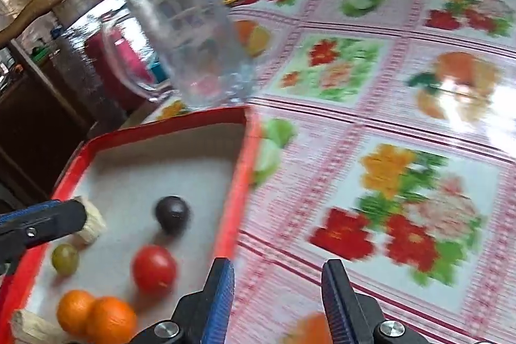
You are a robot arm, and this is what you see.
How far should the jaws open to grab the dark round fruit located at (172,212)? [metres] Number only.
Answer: 0.026
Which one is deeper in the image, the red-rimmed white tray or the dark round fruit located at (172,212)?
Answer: red-rimmed white tray
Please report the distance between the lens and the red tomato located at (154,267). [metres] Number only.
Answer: 0.183
